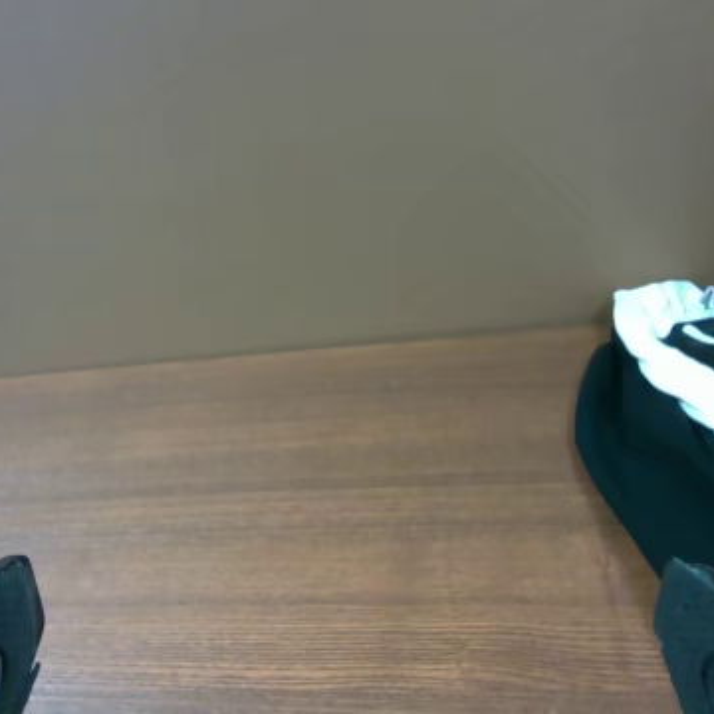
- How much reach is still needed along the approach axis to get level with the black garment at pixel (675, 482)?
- 237 millimetres
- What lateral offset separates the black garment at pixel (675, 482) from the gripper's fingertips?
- 180 millimetres right
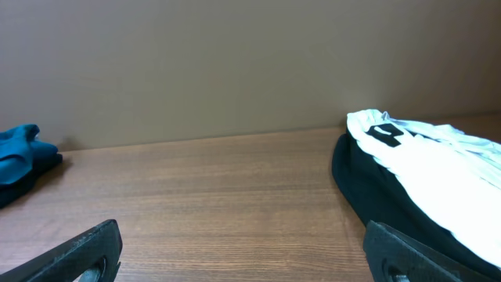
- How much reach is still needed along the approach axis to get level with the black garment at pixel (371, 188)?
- 238 millimetres
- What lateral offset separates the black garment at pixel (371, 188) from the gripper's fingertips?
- 180 millimetres right
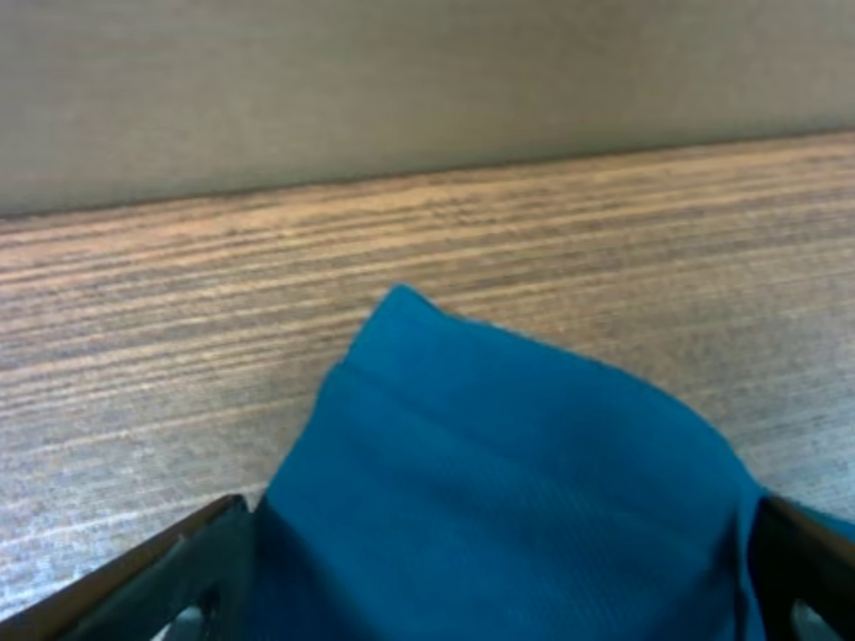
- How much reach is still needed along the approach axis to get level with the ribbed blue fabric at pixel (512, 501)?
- 7 millimetres
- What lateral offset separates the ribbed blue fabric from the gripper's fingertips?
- 2 millimetres right
